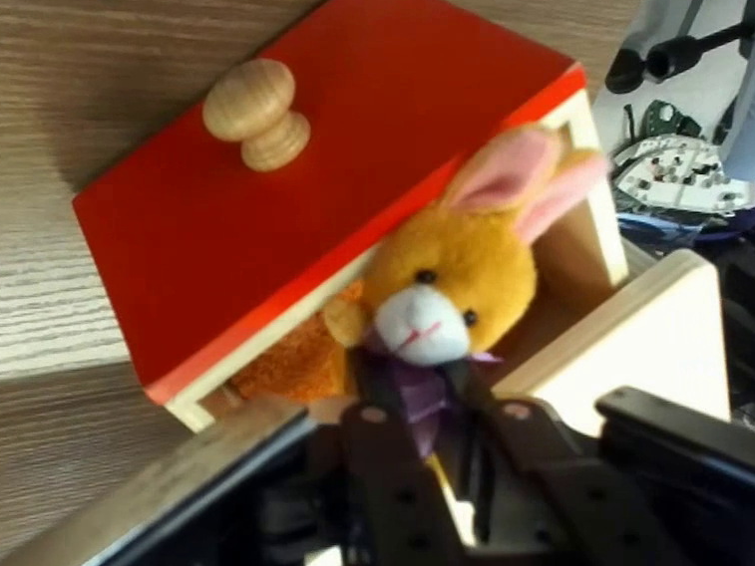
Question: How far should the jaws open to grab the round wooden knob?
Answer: Roughly 2.7 cm.

